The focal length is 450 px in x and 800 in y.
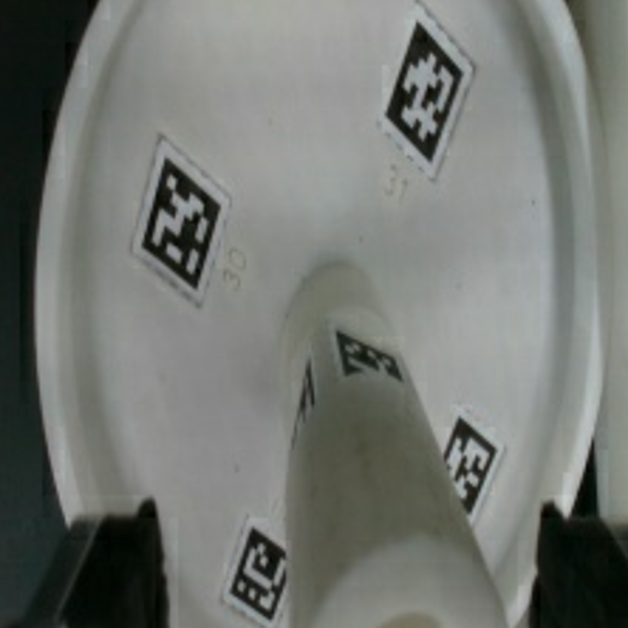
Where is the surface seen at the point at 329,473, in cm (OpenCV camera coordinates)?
(0.3, 2.0, 9.9)

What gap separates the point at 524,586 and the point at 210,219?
6.05 inches

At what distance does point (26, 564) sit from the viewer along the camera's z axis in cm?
18.2

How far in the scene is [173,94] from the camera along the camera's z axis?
147 millimetres

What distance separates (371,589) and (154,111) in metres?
0.113

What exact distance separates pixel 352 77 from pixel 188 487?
0.107m

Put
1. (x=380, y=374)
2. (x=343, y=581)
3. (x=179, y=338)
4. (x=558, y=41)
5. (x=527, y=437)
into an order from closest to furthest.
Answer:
(x=343, y=581) → (x=380, y=374) → (x=558, y=41) → (x=179, y=338) → (x=527, y=437)

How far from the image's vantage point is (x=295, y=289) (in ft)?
0.541

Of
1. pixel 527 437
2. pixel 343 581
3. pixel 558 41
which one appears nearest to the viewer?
pixel 343 581

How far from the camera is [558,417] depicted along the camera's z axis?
182mm

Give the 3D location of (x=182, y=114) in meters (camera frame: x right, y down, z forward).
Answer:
(-0.044, -0.037, 0.149)

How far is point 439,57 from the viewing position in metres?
0.153

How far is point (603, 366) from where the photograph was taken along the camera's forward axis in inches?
6.70

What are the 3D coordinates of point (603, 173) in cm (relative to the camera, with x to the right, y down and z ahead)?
(10.0, -2.7, 15.3)

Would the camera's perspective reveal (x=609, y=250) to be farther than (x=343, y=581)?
Yes

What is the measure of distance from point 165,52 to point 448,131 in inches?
3.82

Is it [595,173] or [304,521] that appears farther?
[595,173]

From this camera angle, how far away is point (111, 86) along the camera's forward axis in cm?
14.1

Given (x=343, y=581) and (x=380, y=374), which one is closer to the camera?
(x=343, y=581)

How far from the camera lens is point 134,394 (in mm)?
167

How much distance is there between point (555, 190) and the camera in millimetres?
165

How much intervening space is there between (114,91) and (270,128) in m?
0.049

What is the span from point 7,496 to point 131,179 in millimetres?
91
